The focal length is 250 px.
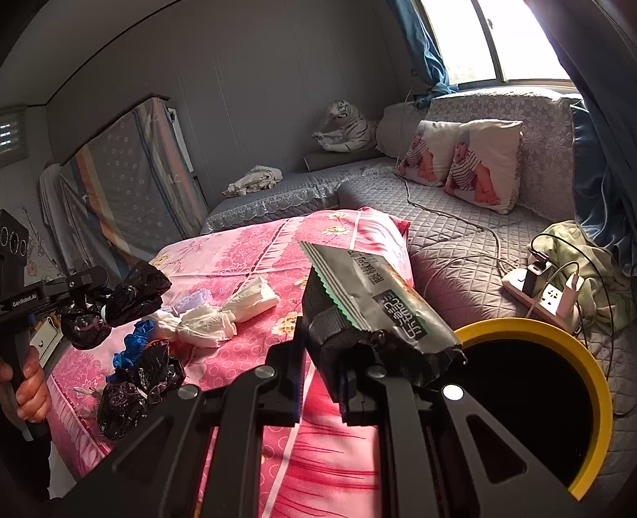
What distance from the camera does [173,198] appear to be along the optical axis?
6.130ft

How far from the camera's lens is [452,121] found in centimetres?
109.2

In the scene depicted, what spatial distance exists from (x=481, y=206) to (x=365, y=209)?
1.672 ft

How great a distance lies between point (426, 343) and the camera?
0.252 feet

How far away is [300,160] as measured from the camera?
233.5 cm

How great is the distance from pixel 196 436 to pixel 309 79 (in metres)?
2.657

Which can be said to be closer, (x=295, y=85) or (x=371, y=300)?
(x=371, y=300)

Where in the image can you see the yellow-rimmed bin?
[581, 353]

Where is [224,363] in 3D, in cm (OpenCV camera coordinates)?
(-11.5, 12.8, 27.2)

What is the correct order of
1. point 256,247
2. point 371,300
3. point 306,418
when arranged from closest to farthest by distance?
point 371,300
point 306,418
point 256,247

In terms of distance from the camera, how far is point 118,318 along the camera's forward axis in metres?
0.164

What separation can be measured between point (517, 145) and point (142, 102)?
8.516 feet

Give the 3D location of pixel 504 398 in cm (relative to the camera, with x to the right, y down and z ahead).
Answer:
(23.1, 17.4, 21.0)

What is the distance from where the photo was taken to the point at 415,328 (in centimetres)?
8.1

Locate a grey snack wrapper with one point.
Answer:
[378, 296]

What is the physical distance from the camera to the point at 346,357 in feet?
0.274

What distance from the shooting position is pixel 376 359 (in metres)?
0.081

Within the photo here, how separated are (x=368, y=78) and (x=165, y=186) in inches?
87.10

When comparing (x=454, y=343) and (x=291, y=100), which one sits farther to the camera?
(x=291, y=100)
